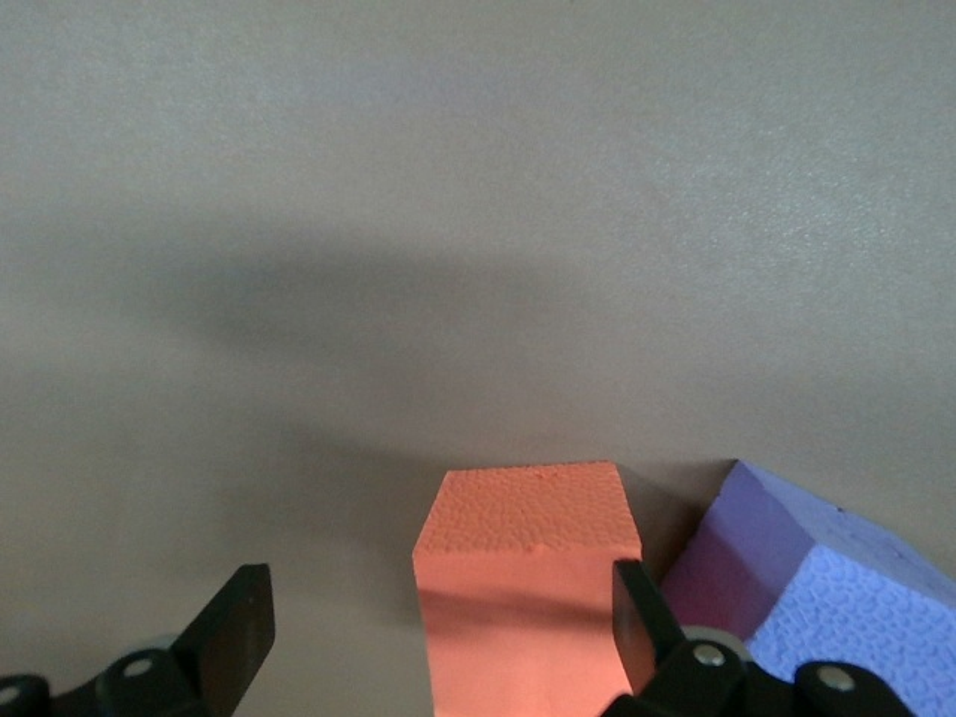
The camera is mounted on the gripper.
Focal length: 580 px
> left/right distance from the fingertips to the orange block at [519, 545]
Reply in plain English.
Estimate: 0.8 inches right.
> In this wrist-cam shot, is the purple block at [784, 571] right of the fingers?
Yep
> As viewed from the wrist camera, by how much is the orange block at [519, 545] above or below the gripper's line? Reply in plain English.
0.5 inches up relative to the gripper axis.
